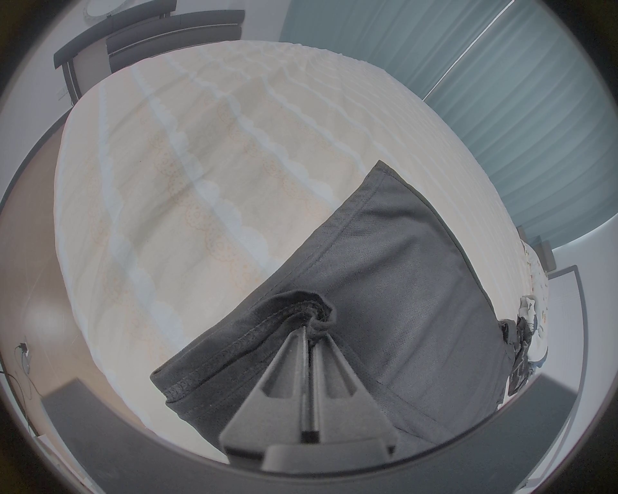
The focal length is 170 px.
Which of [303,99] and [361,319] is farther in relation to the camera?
[303,99]

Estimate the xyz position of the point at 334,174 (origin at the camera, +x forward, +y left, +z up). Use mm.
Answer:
(161, -26, 74)

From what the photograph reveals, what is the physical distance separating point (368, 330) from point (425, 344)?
7.4cm

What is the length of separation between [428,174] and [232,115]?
12.40 inches

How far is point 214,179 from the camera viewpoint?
0.118 meters

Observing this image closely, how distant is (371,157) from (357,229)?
0.123m

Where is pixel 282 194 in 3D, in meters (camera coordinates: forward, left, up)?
(0.134, 0.022, 0.043)

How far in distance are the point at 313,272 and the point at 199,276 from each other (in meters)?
0.076

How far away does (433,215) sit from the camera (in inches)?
7.42

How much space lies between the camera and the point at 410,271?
14.6cm

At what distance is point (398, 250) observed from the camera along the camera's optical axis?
0.148 metres

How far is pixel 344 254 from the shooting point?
127mm

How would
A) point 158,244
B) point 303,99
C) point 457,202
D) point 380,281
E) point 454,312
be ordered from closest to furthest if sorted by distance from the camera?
point 158,244 → point 380,281 → point 454,312 → point 303,99 → point 457,202

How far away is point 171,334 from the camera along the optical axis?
7.8cm

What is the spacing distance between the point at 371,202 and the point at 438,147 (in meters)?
0.431

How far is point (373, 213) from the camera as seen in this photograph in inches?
6.12

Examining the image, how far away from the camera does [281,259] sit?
0.382 ft

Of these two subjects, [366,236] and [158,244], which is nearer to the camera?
[158,244]

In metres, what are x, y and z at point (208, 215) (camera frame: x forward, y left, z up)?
(0.109, 0.072, 0.023)

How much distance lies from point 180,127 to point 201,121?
0.023m

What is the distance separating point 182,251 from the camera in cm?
9.5

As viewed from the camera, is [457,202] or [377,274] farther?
[457,202]

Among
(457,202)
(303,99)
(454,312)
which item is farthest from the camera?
(457,202)
